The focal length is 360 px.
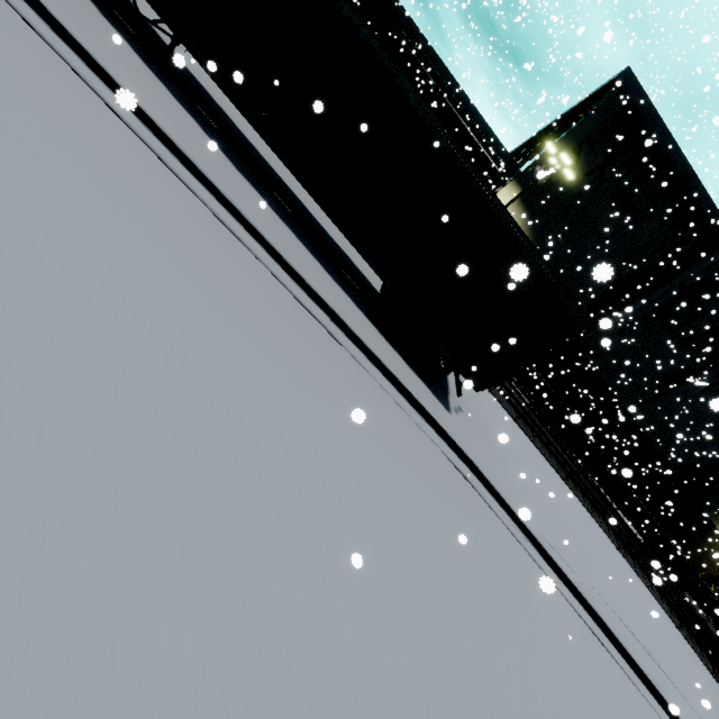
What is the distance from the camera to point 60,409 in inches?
103

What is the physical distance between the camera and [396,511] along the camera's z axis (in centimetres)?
507

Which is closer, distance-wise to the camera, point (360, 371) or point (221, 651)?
point (221, 651)

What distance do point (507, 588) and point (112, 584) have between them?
6.28m

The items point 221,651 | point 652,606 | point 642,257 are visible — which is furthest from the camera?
point 642,257

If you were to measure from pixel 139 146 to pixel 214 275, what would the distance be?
276cm

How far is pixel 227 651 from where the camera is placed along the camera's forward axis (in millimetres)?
2490

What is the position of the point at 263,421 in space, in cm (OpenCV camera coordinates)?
(-111, 72, 414)

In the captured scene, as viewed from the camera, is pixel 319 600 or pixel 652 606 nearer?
pixel 319 600

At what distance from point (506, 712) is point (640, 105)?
29289mm

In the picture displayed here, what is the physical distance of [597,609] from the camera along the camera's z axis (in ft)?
27.5

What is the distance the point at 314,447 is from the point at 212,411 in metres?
1.40

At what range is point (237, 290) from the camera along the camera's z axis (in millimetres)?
5426

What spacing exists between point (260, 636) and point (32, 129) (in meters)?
5.81

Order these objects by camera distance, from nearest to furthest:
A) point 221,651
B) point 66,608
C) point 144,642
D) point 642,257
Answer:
point 66,608 → point 144,642 → point 221,651 → point 642,257

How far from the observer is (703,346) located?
85.7ft

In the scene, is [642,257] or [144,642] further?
[642,257]

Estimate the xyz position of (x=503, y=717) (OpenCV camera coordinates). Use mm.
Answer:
(1686, 4180, 4199)

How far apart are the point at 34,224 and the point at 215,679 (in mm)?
4124

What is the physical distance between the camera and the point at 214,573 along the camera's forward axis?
8.95 feet

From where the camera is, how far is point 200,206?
617cm

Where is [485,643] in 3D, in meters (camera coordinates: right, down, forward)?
(1.69, 3.80, 4.82)

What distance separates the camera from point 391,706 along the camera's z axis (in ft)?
10.5
